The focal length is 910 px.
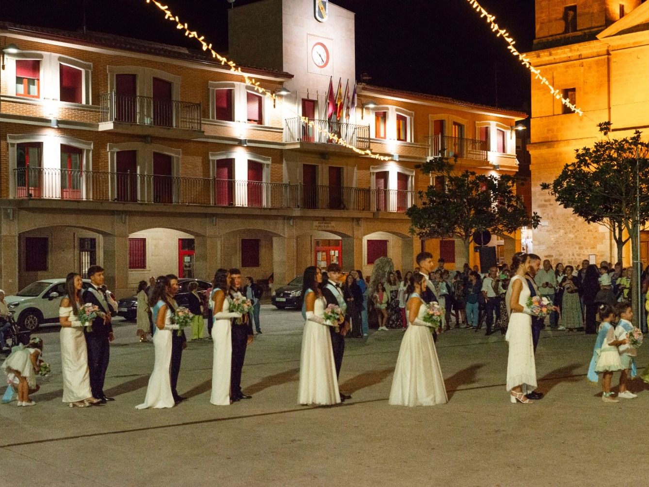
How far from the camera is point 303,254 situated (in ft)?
138

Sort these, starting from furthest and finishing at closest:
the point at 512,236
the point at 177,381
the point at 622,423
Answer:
the point at 512,236 > the point at 177,381 > the point at 622,423

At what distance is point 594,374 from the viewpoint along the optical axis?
11691 millimetres

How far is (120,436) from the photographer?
9.44 meters

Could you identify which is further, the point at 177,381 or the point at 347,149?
the point at 347,149

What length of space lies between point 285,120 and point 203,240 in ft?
23.1

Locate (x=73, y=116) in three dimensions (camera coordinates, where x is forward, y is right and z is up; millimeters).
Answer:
(33011, -9164, 4627)

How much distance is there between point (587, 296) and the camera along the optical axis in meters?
20.9

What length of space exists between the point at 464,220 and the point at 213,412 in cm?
2517

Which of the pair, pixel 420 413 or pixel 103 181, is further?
pixel 103 181

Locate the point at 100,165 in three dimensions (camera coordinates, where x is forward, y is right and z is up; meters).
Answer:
(33.96, -8.40, 2.93)

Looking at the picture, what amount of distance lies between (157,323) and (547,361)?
7360 mm

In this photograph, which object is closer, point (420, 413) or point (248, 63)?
point (420, 413)

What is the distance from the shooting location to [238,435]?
9.39 meters

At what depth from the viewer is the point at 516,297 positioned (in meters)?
11.4

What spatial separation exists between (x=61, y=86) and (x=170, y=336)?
2368 centimetres

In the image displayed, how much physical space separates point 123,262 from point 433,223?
1199cm

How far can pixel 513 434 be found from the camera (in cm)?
930

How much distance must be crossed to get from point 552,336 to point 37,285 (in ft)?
47.3

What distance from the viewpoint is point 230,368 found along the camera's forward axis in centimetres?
1150

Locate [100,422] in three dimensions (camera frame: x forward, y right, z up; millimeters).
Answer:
(10257, -2537, -2027)

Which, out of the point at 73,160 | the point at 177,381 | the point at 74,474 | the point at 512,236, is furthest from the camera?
the point at 512,236

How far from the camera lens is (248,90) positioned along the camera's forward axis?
1515 inches
